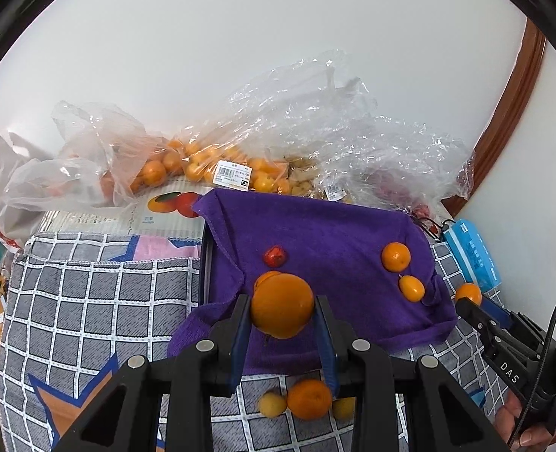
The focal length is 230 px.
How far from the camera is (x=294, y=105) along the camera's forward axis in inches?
12.17

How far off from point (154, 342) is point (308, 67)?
1.137 feet

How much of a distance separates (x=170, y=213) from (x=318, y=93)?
0.263m

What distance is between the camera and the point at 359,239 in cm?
32.8

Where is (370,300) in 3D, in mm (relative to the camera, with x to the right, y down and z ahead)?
(116, 91, 263)

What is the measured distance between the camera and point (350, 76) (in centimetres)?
32.9

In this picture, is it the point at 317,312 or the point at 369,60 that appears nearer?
the point at 317,312

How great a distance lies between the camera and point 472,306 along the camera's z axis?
14.4 centimetres

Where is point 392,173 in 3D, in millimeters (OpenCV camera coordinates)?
(173, -83, 317)

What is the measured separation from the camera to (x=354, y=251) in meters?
0.312

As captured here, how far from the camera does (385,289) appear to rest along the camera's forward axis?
0.279 metres

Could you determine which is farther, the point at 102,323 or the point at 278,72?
the point at 278,72

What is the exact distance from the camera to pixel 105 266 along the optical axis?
0.684 ft

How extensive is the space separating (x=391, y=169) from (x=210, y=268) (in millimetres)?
288

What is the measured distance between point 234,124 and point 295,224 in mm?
167

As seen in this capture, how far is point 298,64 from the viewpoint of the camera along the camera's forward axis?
24.0 cm

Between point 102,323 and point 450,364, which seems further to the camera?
point 450,364

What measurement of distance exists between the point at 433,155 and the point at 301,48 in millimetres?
252

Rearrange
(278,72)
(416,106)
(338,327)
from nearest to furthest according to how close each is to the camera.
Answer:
(338,327) < (278,72) < (416,106)

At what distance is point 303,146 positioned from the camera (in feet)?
1.137

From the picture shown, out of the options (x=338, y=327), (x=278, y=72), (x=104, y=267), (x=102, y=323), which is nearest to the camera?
(x=338, y=327)

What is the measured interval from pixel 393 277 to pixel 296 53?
0.370 metres

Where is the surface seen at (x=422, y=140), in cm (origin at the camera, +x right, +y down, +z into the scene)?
(18.5, -11.4, 24.4)
